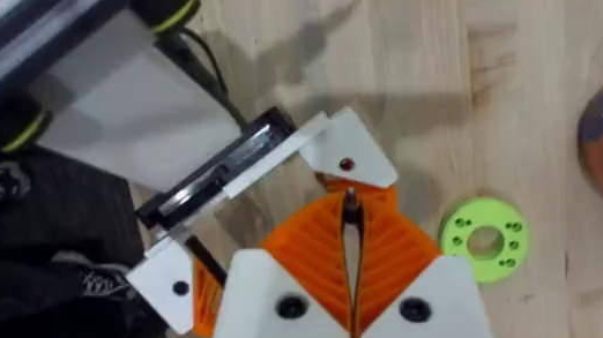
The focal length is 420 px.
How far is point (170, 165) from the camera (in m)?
0.231
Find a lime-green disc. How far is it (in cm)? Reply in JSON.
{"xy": [481, 212], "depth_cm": 42.7}
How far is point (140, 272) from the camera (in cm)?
28.0
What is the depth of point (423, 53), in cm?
41.8
